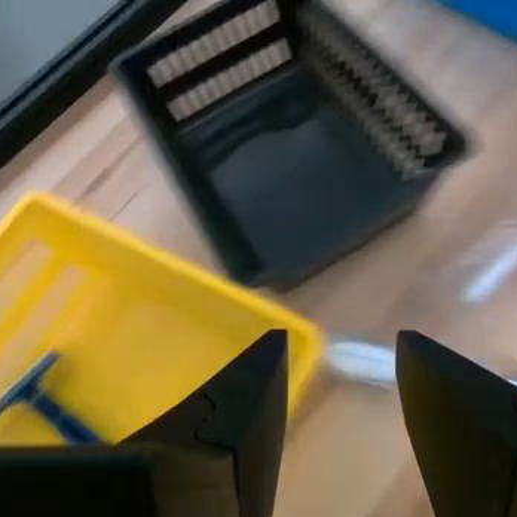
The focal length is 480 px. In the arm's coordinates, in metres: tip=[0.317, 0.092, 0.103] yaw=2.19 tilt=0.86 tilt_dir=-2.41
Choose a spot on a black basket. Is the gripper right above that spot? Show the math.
Black basket: at (308, 147)
Where the gripper would land: (359, 440)
Offset right in the picture ≈ -0.020 m
Offset up in the picture ≈ 0.157 m
Picture right, in the arm's axes = (cos(yaw), sin(yaw)) = (cos(2.19), sin(2.19)) = (-0.580, 0.814)
Picture up, in the arm's axes = (-sin(yaw), cos(yaw)) = (-0.814, -0.580)
Move = offset right × picture right + offset up × picture up = -0.020 × (-0.580, 0.814) + 0.157 × (-0.814, -0.580) = (-0.116, -0.107) m
Target = tip + move = (0.317, 0.092) + (-0.116, -0.107) = (0.201, -0.015) m
Distance to move = √((-0.116)² + (-0.107)²) = 0.158 m
Lined up (within 0.02 m)? 0.158 ≥ 0.02, so no
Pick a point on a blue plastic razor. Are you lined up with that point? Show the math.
Blue plastic razor: at (24, 392)
Where the gripper would land: (359, 440)
Offset right in the picture ≈ -0.151 m
Offset up in the picture ≈ 0.022 m
Picture right, in the arm's axes = (cos(yaw), sin(yaw)) = (cos(2.19), sin(2.19)) = (-0.580, 0.814)
Picture up, in the arm's axes = (-sin(yaw), cos(yaw)) = (-0.814, -0.580)
Move = offset right × picture right + offset up × picture up = -0.151 × (-0.580, 0.814) + 0.022 × (-0.814, -0.580) = (0.070, -0.136) m
Target = tip + move = (0.317, 0.092) + (0.070, -0.136) = (0.387, -0.044) m
Distance to move = √(0.070² + (-0.136)²) = 0.153 m
Lined up (within 0.02 m)? 0.153 ≥ 0.02, so no
